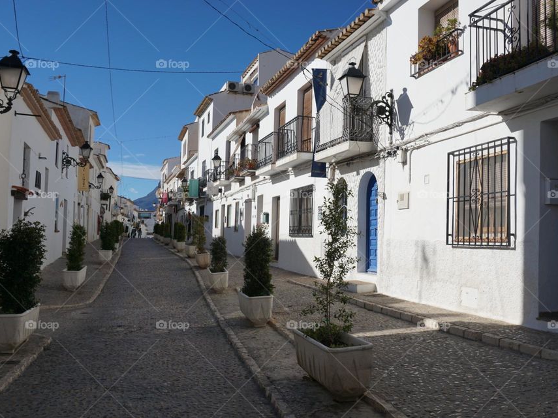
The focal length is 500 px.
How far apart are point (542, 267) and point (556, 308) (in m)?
0.61

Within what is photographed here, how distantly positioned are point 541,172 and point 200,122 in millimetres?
30359

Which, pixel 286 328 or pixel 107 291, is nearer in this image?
pixel 286 328

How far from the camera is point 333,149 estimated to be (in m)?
12.0

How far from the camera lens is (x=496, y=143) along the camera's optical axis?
7403 mm

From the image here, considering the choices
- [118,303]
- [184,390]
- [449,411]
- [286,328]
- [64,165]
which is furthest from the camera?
[64,165]

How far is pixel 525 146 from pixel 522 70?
3.76ft

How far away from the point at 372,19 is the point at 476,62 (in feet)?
12.4

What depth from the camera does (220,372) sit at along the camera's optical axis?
18.7 feet

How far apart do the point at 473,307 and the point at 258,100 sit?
20266mm

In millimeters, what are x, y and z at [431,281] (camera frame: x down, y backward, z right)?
(1290, -8791, 2720)

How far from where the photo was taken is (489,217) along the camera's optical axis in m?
7.58

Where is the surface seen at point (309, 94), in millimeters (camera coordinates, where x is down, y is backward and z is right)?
(-3589, -15506, 939)

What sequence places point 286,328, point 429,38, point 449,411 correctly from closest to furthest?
point 449,411 < point 286,328 < point 429,38

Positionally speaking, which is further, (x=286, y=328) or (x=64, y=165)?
(x=64, y=165)

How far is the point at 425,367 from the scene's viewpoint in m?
5.34

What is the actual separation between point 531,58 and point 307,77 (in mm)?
9142

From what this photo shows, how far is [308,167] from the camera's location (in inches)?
594

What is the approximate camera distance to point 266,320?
8.00 meters

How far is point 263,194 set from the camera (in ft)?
64.2

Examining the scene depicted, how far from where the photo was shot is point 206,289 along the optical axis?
12.6 meters

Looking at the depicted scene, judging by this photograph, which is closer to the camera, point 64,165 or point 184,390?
point 184,390

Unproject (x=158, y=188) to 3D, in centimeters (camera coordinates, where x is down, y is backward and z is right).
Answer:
(-299, -7381, -1782)
